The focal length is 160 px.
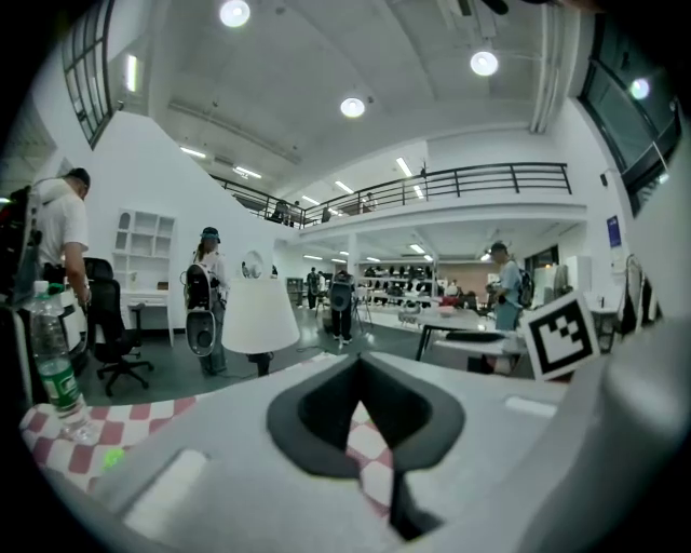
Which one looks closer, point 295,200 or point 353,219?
point 353,219

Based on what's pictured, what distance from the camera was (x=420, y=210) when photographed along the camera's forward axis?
115.50 inches

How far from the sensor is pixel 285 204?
15.493ft

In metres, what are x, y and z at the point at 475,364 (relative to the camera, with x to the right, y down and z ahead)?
(0.141, 0.104, 0.148)

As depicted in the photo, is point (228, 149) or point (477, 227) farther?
point (228, 149)

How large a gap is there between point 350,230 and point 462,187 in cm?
271.4

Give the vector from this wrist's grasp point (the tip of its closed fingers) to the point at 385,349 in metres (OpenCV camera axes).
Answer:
(0.482, 1.074, 2.203)

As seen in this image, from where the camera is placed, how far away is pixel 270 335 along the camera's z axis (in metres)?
0.33

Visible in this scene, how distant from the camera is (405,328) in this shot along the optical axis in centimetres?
339.1

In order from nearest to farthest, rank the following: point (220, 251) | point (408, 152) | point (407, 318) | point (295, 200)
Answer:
point (220, 251) → point (407, 318) → point (408, 152) → point (295, 200)

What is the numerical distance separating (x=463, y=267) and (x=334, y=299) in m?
6.53

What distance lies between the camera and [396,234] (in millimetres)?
3921

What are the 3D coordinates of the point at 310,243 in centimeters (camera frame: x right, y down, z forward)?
(-145.1, -106.3, 531.5)

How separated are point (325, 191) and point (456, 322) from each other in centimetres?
722.8

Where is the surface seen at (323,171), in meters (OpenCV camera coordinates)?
(-0.986, -3.394, 4.734)

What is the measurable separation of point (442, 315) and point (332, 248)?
5291mm

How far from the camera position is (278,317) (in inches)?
14.03

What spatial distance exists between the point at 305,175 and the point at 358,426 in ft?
21.57

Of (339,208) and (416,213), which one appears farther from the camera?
(339,208)

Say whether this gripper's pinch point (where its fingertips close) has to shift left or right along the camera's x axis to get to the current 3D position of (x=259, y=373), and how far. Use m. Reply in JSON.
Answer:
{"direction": "left", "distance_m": 0.274}

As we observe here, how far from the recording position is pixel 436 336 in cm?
285.4

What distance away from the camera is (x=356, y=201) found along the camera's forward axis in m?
4.66

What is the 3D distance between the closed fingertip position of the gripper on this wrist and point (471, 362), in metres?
0.14

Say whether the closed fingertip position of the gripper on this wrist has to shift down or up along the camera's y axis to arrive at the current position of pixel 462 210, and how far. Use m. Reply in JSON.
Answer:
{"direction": "up", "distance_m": 1.248}

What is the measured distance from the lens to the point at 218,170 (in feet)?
14.35

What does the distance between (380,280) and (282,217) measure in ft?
12.05

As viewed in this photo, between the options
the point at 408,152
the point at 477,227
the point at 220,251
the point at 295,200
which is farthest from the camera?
the point at 295,200
